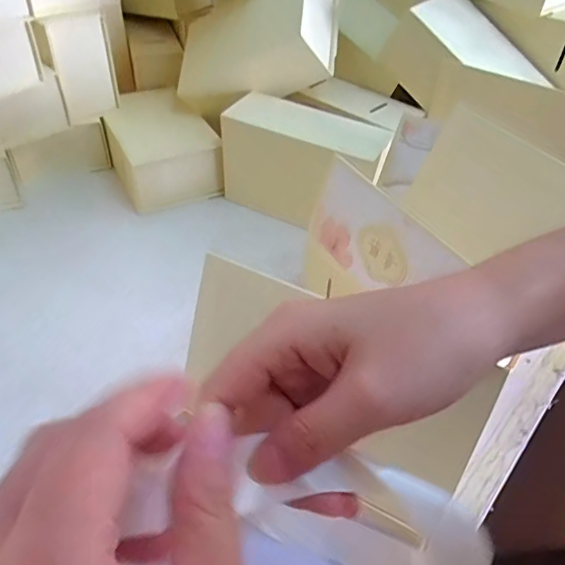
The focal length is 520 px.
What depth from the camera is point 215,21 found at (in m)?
0.574

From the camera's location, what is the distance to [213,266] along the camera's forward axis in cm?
28.2

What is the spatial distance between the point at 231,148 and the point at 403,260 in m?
0.254

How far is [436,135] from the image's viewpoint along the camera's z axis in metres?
0.448

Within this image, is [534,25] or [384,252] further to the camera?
[534,25]

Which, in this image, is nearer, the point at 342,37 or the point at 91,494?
the point at 91,494

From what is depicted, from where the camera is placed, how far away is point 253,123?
49.2cm

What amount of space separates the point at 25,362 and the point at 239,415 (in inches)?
11.80

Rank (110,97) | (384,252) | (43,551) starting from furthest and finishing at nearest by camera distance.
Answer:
(110,97) > (384,252) > (43,551)

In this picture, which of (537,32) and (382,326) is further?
(537,32)

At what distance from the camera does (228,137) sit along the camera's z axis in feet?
1.706

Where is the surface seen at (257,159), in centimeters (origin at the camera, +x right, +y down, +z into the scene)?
(-2.5, -12.2, 51.8)

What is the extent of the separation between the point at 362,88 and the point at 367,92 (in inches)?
0.40

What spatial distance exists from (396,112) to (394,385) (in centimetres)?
43.0

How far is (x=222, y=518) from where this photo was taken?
12.9 centimetres

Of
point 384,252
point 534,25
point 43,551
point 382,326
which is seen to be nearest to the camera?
point 43,551

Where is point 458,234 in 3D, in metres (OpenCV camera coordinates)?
(0.153, -0.042, 0.452)

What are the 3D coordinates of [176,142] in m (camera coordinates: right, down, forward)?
(-0.117, -0.155, 0.575)

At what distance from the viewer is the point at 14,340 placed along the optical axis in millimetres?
436

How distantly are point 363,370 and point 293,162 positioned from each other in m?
0.359

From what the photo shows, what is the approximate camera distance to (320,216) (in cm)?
41.1

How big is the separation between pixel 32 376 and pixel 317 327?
318 mm

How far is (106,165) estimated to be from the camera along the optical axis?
0.604m
